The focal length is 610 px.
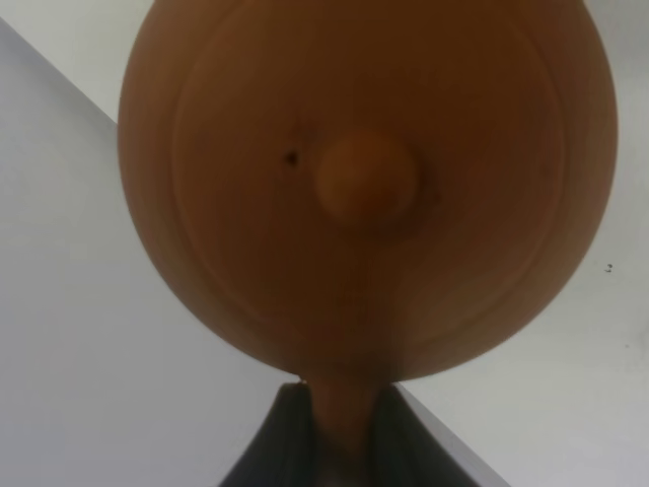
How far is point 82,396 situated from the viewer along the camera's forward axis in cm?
38.0

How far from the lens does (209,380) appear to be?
0.406 m

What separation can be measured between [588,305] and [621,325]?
1.7 cm

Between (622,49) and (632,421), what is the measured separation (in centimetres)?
23.4

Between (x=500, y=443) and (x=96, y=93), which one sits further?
(x=500, y=443)

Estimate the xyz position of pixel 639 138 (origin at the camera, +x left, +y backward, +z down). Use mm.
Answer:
(-94, -186, -31)

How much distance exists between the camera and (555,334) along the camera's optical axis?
0.296 m

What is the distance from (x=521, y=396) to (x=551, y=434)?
43 mm

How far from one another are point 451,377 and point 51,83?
0.917 ft

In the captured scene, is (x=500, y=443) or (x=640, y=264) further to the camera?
(x=500, y=443)

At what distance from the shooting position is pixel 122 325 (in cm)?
37.3

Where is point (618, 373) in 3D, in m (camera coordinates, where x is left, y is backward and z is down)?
(-0.141, -0.298, 0.064)

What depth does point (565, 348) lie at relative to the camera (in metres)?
0.300

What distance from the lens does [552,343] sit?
303 mm

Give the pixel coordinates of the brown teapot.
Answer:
(365, 183)

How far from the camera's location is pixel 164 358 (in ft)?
1.280

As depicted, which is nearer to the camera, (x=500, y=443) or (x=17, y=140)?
(x=17, y=140)

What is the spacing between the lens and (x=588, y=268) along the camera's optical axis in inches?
9.65
